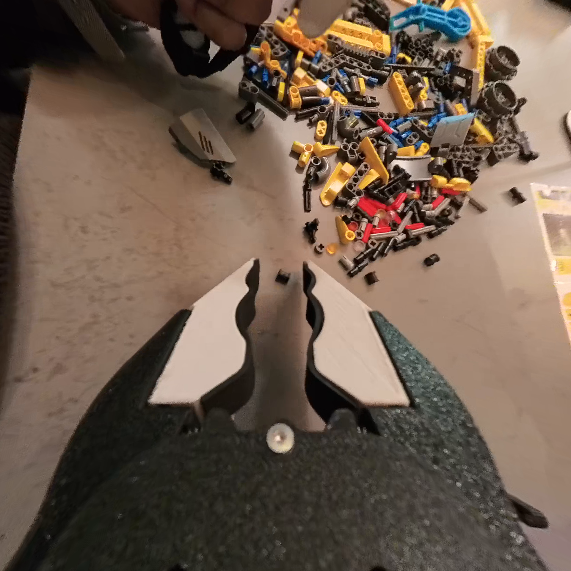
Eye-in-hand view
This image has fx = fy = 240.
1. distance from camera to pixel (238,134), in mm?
That's 180mm.
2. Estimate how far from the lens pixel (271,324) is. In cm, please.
Around 15.4cm.
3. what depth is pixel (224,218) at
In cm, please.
That's 16.3cm.
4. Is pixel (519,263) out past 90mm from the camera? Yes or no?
yes
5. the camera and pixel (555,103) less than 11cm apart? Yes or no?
no
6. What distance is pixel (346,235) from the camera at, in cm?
16.9cm from the camera.
